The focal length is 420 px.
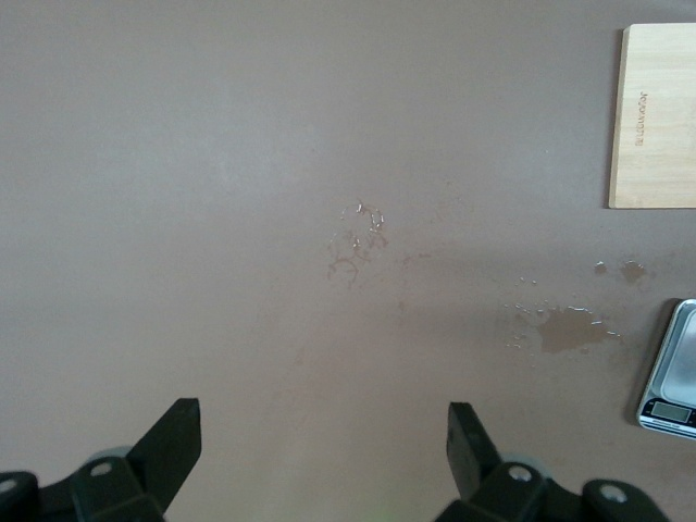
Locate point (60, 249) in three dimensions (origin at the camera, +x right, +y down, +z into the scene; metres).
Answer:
(-0.432, -0.024, 0.620)

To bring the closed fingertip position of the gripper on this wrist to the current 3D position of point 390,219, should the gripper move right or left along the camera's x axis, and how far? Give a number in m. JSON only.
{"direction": "right", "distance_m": 0.067}

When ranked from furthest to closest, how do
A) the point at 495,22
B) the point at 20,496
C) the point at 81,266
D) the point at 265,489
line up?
the point at 265,489 > the point at 81,266 > the point at 495,22 > the point at 20,496

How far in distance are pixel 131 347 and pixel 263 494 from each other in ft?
1.030

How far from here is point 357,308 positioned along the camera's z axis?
2.052 ft

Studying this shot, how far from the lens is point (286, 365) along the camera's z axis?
641mm

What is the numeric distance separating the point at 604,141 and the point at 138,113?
653 millimetres

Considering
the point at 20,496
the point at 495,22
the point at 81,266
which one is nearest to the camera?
the point at 20,496

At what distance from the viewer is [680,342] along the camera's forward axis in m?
0.590

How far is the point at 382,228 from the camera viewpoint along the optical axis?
0.607 m

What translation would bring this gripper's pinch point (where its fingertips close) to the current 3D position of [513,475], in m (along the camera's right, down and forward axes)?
(0.050, -0.010, -0.061)

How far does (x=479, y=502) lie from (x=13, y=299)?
2.507 ft

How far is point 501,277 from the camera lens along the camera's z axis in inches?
24.20

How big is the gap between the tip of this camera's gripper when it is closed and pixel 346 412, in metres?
0.513

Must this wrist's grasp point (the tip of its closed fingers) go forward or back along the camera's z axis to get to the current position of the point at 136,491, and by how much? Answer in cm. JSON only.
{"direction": "back", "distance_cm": 7.5}

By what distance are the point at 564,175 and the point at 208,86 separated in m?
0.515

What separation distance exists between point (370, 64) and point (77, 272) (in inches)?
20.57

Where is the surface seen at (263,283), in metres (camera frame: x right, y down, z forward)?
(-0.129, 0.026, 0.622)

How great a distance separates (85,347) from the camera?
0.642m

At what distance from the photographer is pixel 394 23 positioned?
22.27 inches

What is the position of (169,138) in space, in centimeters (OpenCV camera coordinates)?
(-25.8, -18.0, 59.3)

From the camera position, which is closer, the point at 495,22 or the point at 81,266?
the point at 495,22

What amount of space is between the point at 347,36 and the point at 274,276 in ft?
1.145

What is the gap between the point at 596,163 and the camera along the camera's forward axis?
0.588 m

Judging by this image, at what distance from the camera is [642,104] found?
564 millimetres

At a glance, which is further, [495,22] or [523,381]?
[523,381]
